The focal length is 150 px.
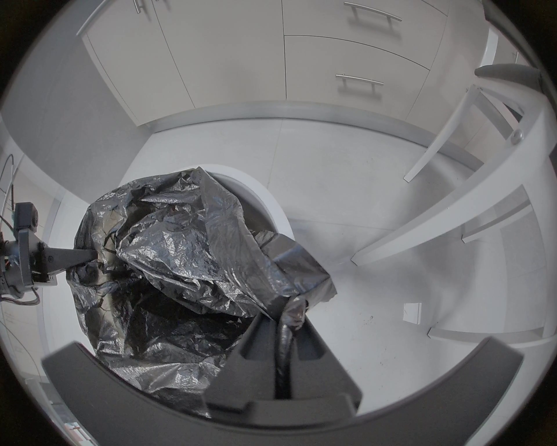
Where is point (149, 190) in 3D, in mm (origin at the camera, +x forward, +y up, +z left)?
(124, 34, 133)

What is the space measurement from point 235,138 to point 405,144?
724mm

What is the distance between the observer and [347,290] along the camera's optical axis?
1.042 feet

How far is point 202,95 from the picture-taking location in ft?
1.39

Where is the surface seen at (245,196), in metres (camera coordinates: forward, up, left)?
(0.145, 0.027, 0.033)

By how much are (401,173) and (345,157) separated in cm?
22.1

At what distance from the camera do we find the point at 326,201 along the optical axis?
405 millimetres

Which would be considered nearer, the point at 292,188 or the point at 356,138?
the point at 292,188

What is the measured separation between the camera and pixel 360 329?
280 millimetres

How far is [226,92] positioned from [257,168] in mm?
326

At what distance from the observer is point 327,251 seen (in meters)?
0.36

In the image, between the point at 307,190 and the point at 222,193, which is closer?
the point at 222,193

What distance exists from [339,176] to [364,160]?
13.6 centimetres

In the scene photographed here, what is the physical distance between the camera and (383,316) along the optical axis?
0.931ft

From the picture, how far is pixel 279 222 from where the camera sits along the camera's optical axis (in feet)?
0.41

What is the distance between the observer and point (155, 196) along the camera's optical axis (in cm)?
12.3

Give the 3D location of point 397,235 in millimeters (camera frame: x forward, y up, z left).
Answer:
(179, -17, -170)

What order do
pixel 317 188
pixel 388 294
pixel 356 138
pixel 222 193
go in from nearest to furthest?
pixel 222 193 < pixel 388 294 < pixel 317 188 < pixel 356 138

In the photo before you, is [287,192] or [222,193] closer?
[222,193]

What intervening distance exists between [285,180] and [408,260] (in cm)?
42.2

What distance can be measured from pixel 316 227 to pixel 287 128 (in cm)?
42.2

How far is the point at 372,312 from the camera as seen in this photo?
11.48 inches

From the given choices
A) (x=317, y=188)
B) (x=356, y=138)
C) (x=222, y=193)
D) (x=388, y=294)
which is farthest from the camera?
(x=356, y=138)
